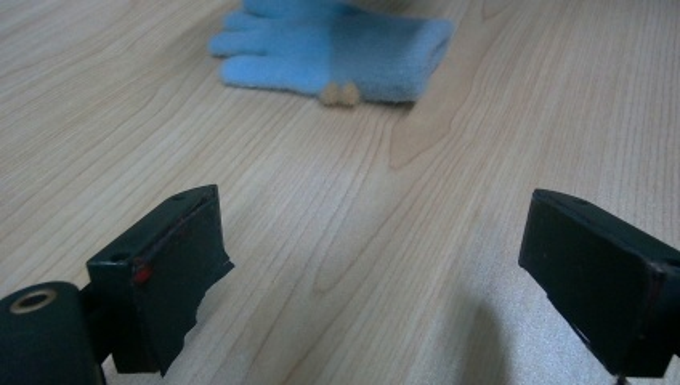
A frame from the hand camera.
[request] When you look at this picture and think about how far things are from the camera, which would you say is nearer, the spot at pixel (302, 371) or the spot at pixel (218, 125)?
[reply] spot at pixel (302, 371)
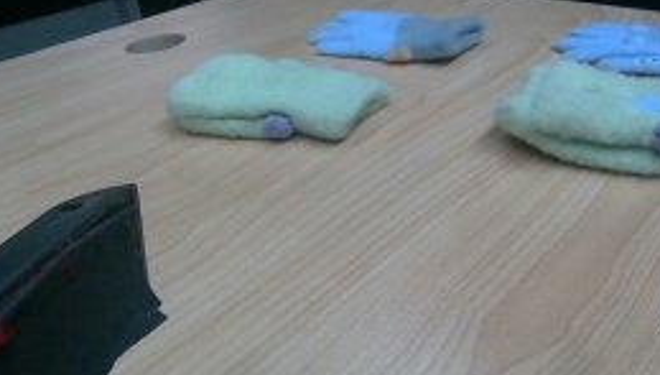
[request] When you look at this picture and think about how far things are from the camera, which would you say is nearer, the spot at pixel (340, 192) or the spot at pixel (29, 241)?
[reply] spot at pixel (29, 241)
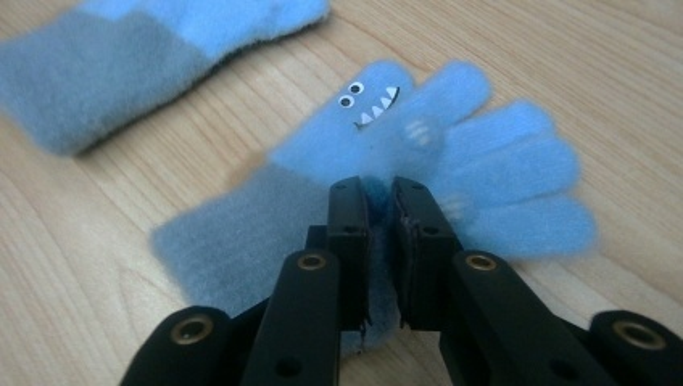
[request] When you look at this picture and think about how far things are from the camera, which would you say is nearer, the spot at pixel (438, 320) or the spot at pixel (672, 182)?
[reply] spot at pixel (438, 320)
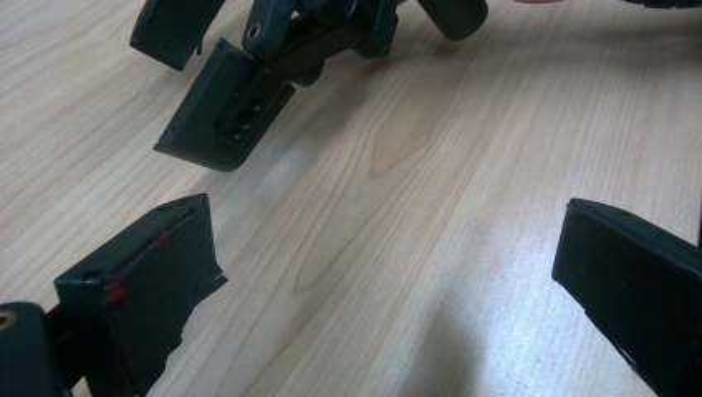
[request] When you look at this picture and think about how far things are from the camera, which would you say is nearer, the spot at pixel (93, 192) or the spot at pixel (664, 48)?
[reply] spot at pixel (93, 192)
